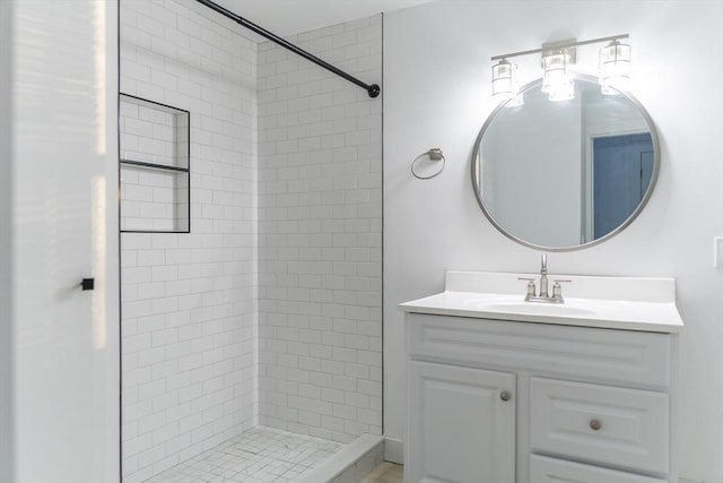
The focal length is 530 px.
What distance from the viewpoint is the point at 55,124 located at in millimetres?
1124

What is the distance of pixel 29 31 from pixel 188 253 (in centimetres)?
168

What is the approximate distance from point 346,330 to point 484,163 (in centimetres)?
112

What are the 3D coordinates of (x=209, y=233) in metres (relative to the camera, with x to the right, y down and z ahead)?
(-0.80, -0.04, 2.79)

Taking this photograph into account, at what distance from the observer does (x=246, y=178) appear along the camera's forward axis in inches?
119

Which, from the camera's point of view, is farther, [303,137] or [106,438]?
[303,137]

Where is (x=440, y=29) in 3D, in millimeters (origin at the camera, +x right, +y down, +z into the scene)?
(377, -1015, 2553)

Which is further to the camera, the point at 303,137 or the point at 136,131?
the point at 303,137

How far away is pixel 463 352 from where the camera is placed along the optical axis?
191cm

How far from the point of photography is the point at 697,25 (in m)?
2.06

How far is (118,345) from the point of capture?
121 cm

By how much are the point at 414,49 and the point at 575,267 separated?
1.29 m

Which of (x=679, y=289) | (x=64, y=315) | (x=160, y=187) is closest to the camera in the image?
(x=64, y=315)

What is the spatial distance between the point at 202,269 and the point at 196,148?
2.03 feet

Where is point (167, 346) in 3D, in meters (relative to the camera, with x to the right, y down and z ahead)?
(-0.93, 0.51, 2.56)

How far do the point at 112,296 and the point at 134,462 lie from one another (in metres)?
1.55

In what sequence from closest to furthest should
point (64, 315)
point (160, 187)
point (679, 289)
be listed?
1. point (64, 315)
2. point (679, 289)
3. point (160, 187)

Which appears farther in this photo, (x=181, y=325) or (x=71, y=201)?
(x=181, y=325)

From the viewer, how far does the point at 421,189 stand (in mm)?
2590

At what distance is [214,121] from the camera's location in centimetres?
280

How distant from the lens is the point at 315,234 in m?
2.90

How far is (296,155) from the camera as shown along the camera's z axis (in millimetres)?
2955

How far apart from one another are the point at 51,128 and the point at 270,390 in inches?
87.7
